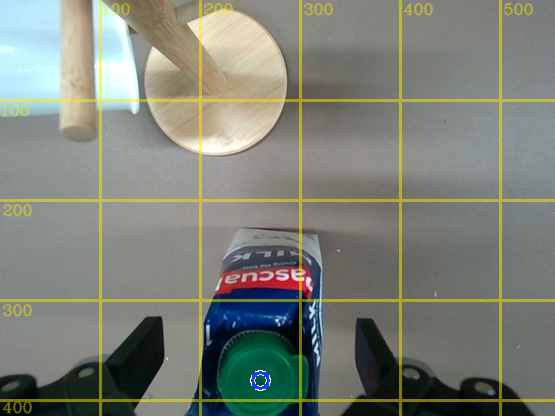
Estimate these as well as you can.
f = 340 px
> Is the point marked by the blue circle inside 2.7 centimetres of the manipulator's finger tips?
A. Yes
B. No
B
